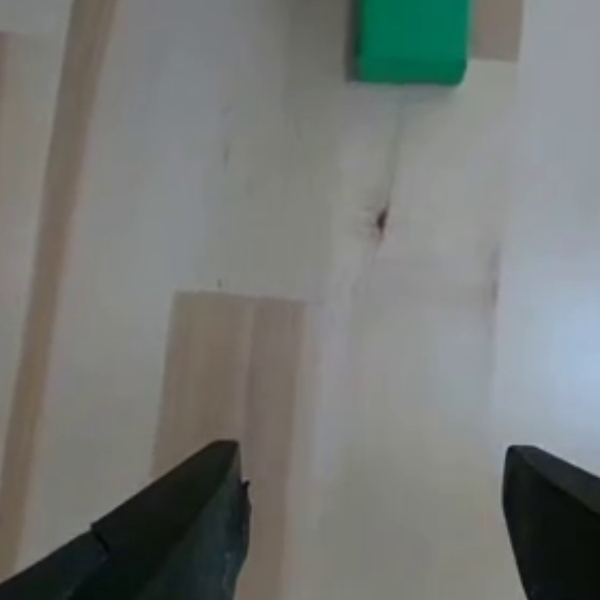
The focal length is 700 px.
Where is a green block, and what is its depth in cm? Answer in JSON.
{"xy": [437, 16], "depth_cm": 18.5}
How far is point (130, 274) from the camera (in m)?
0.199
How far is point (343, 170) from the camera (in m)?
0.196
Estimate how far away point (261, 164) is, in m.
0.199
